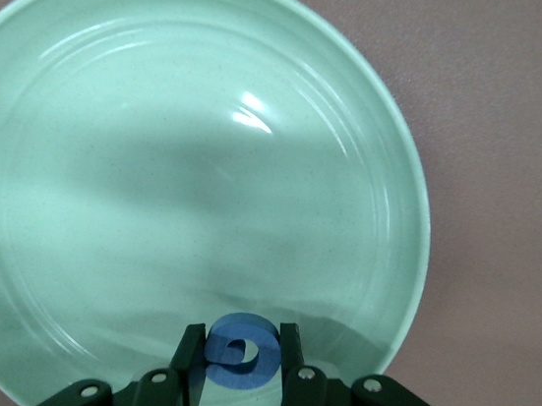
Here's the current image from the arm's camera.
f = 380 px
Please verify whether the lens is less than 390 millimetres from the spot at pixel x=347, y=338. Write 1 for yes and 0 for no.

1

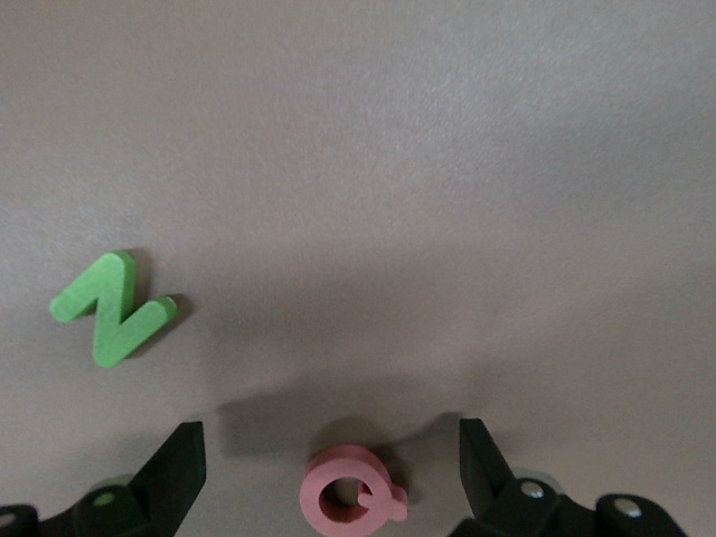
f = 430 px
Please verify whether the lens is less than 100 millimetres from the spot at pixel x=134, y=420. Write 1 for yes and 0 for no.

0

